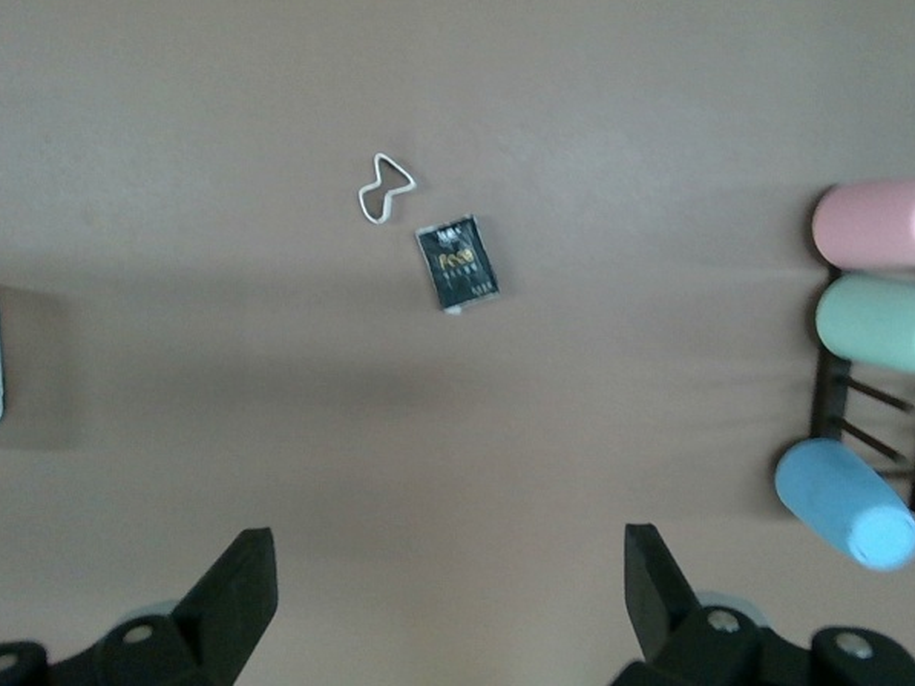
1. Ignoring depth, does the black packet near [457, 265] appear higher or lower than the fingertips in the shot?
higher
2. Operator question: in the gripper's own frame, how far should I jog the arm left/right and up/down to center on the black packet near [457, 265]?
14 millimetres left; 66 millimetres up
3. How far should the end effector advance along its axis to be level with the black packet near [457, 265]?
361 millimetres
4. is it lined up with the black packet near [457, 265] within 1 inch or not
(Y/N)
N
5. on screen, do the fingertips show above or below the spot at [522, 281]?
below
